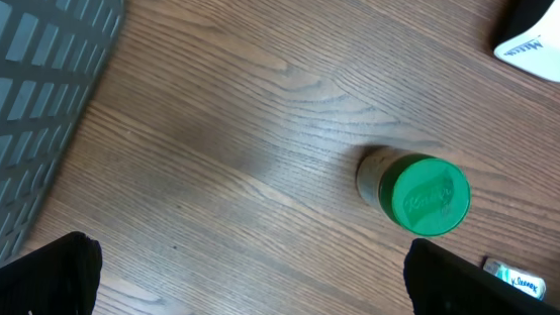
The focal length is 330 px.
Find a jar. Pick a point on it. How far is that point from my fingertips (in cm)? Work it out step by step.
Where the fingertips would meet: at (246, 253), depth ~ 9.5 cm
Jar: at (412, 185), depth ~ 26.2 cm
Ahead = object depth - fingertip depth = 26.2 - 9.5 = 16.7 cm
Right of the fingertips ~ 13.2 cm
Down from the fingertips ~ 0.5 cm
Distance = sqrt(ahead**2 + right**2 + down**2) = sqrt(16.7**2 + 13.2**2 + 0.5**2) = 21.3 cm
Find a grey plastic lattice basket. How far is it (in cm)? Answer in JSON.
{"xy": [23, 10], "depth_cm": 16.6}
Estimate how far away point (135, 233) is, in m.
0.35
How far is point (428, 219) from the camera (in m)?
0.27
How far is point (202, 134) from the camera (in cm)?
34.1
